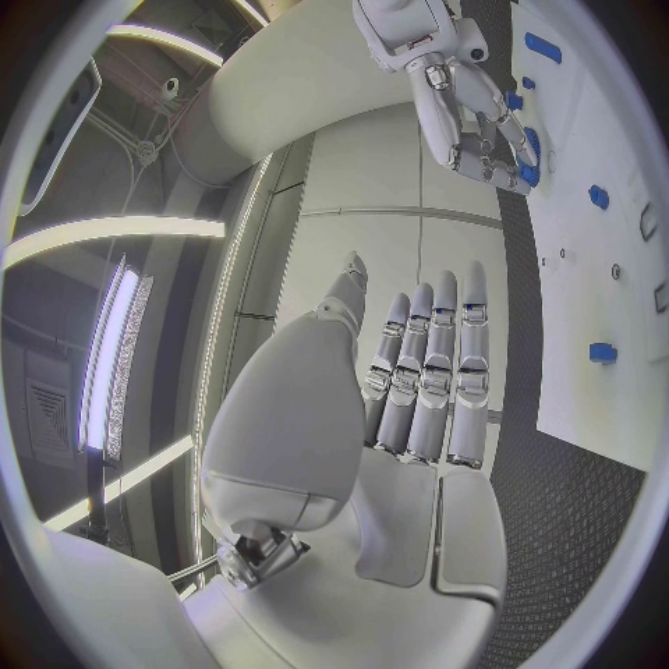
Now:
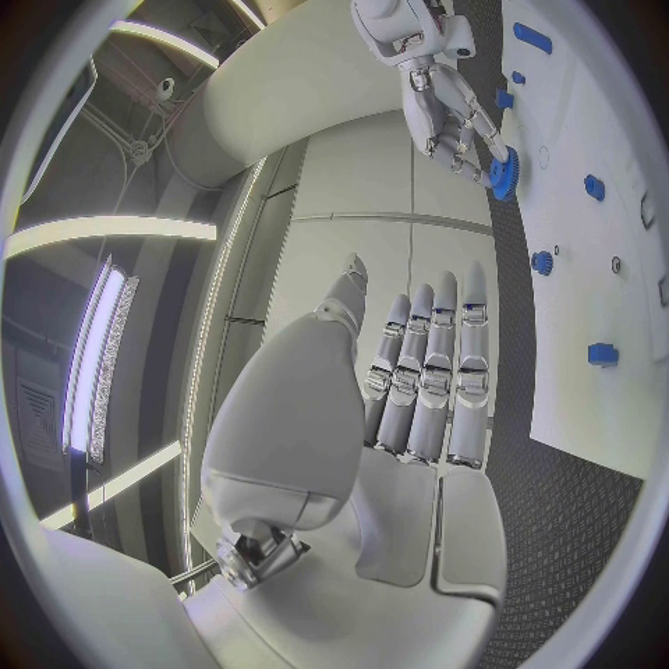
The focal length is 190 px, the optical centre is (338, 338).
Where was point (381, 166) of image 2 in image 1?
[388, 160]
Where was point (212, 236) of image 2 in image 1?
[220, 233]
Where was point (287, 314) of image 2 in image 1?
[297, 309]
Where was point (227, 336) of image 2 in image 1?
[237, 332]
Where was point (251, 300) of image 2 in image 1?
[261, 296]
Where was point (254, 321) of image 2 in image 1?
[264, 317]
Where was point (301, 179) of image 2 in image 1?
[309, 174]
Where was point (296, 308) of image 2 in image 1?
[306, 303]
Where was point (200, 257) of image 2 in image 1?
[208, 254]
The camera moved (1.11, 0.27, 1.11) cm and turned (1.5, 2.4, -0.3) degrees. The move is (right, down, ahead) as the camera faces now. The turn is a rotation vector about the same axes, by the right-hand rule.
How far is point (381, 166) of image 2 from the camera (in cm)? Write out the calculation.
Match in image 1: (388, 160)
Lens distortion: too large to triangulate
Depth by eye ≈ 102.6 cm
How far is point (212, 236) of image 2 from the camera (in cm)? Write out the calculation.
Match in image 1: (220, 233)
Lens distortion: too large to triangulate
Depth by eye ≈ 126.6 cm
